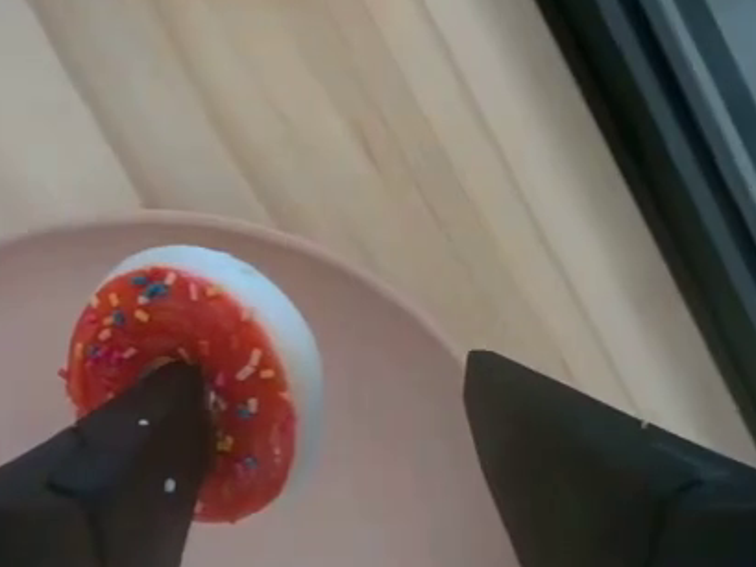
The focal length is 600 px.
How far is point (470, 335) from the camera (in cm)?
17.3
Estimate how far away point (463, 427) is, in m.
0.170
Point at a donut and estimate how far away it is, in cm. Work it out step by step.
Pixel: (185, 305)
Edges: (101, 282), (305, 464)
Span in pixels = sqrt((305 - 101)**2 + (464 - 282)**2) = 273 px
Real span ~ 4.5 cm
Distance = focal length * real span / span in pixels = 600 * 4.5 / 273 = 9.9 cm
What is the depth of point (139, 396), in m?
0.083
